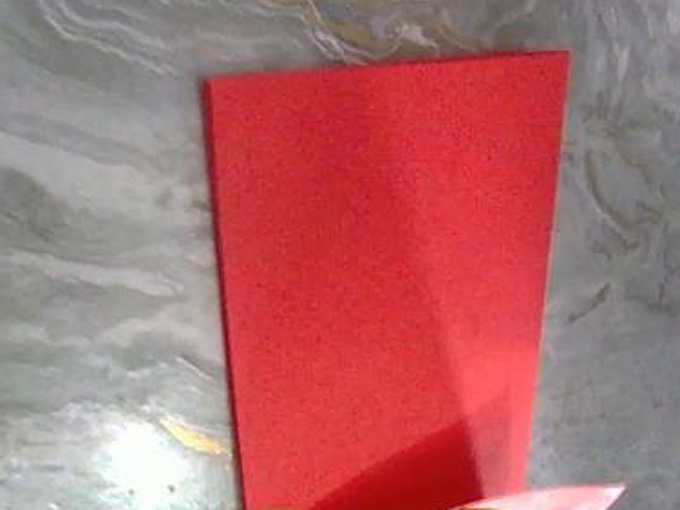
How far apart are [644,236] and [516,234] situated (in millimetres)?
79

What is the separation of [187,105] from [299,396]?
6.2 cm

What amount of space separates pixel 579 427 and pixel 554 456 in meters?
0.01

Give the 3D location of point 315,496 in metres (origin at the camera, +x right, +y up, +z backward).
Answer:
(-0.005, -0.052, -0.152)

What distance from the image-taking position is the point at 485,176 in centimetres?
16.3

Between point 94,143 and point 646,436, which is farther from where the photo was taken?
point 646,436

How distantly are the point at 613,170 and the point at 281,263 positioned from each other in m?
0.12

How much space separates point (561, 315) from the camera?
207 mm

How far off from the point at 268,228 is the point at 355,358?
3.8cm

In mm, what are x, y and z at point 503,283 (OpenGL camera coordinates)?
(42, -7, -178)

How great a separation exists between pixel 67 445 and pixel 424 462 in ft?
0.30

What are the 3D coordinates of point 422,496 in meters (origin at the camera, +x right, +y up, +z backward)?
(0.021, -0.062, -0.178)

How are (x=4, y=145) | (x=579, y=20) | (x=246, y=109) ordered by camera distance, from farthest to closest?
(x=579, y=20) → (x=246, y=109) → (x=4, y=145)

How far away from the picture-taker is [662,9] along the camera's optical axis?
20.4 cm

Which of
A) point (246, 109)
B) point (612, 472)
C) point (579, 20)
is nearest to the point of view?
point (246, 109)

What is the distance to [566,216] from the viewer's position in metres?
0.20

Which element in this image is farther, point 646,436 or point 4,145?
point 646,436

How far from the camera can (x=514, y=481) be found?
0.21 meters

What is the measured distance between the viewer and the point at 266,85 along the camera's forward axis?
4.69 inches

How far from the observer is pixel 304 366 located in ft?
0.46

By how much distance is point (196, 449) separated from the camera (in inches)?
5.05

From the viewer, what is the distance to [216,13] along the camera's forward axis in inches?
4.37

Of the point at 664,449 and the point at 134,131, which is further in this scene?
the point at 664,449
